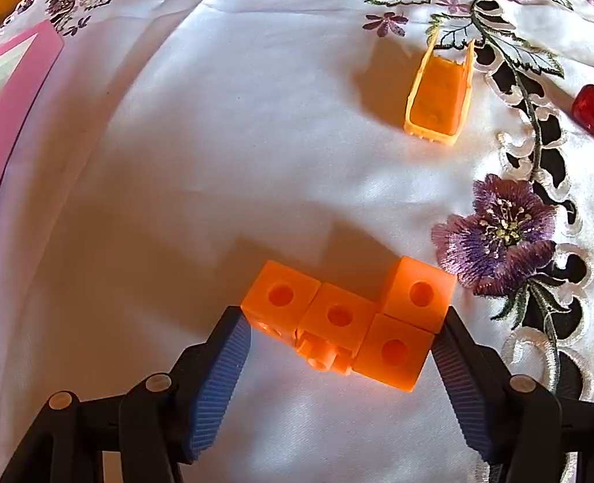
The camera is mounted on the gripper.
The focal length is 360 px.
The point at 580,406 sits 2.4 inches from the camera.
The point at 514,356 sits 4.3 inches from the camera.
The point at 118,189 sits 6.1 inches from the camera.
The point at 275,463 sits 4.1 inches from the camera.
